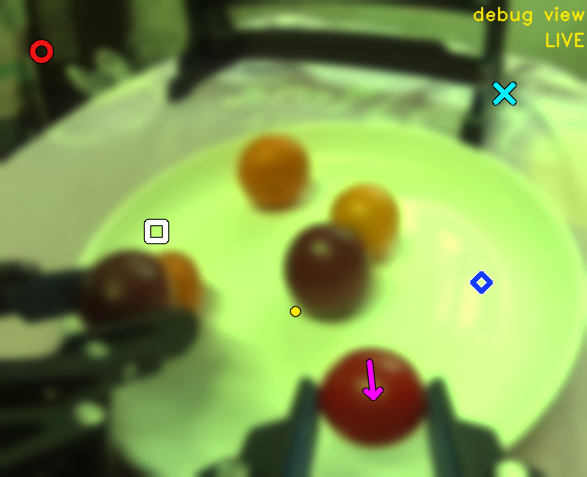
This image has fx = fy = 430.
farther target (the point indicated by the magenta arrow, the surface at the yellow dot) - The surface at the yellow dot.
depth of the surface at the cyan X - 37.3 centimetres.
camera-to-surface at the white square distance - 25.8 centimetres.
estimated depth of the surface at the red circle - 147.3 centimetres.
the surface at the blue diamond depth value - 19.7 centimetres.
